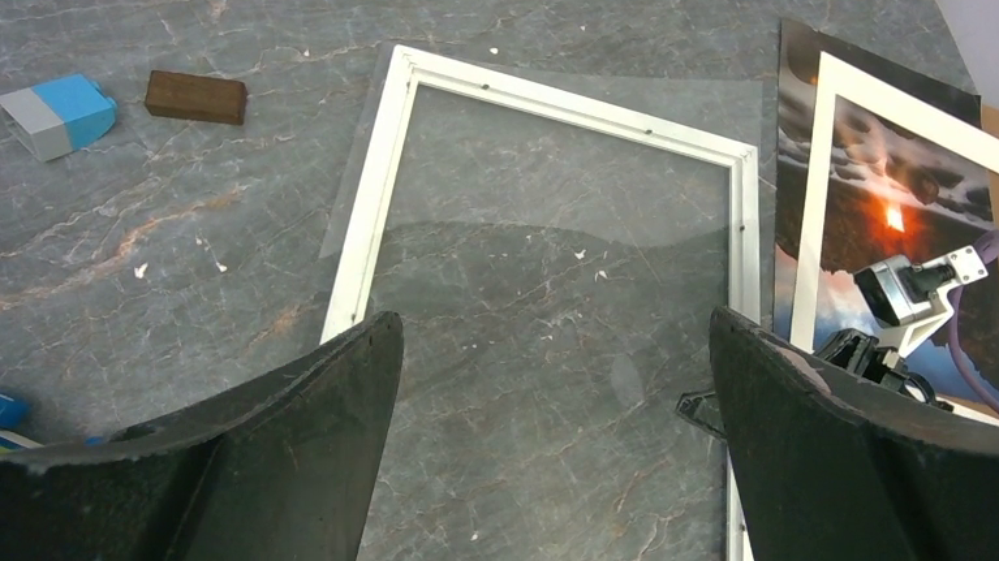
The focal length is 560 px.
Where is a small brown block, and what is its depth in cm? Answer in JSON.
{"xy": [185, 95], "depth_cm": 39.9}
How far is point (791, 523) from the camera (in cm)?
9.7
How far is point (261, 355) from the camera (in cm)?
37.9
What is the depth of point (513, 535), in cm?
39.5
